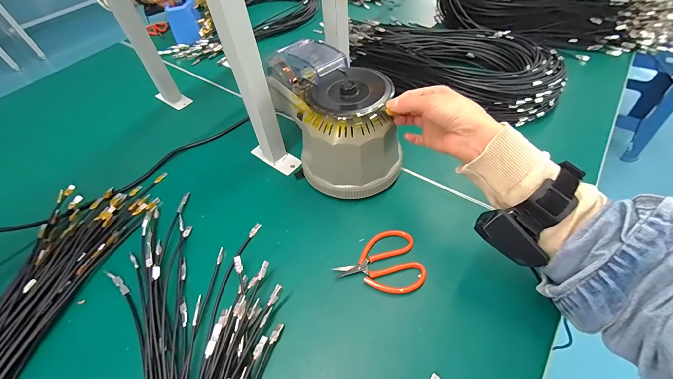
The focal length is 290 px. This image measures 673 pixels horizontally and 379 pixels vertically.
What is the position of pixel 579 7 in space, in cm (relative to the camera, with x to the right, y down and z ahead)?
(53.9, -40.4, 65.2)

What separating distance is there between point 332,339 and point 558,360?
15.34 inches

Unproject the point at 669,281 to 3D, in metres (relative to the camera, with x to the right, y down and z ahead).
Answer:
(0.277, 0.076, 0.244)

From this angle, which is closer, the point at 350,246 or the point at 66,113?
the point at 350,246

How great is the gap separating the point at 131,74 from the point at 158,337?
623mm

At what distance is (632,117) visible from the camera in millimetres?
1390

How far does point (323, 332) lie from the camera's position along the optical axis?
34.3 cm

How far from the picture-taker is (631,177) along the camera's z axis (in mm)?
1472

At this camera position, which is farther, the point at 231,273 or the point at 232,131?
the point at 232,131

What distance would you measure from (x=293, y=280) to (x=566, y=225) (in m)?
0.304

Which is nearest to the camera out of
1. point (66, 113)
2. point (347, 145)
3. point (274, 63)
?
point (347, 145)

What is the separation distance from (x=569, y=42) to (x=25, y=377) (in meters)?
1.120

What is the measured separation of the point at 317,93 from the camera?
0.407 meters

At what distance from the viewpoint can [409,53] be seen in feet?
1.934

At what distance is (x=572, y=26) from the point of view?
2.189 feet

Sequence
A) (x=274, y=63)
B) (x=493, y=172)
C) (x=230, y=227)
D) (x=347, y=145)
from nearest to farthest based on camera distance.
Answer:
(x=493, y=172)
(x=347, y=145)
(x=230, y=227)
(x=274, y=63)

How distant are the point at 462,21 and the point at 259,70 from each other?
61.1cm

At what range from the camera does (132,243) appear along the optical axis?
42.5 centimetres

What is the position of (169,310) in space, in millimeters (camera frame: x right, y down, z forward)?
(-207, 150, 364)

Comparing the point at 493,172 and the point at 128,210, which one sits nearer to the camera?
the point at 493,172

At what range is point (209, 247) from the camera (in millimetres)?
424

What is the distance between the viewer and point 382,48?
0.640m

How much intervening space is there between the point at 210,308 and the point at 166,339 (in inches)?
2.15
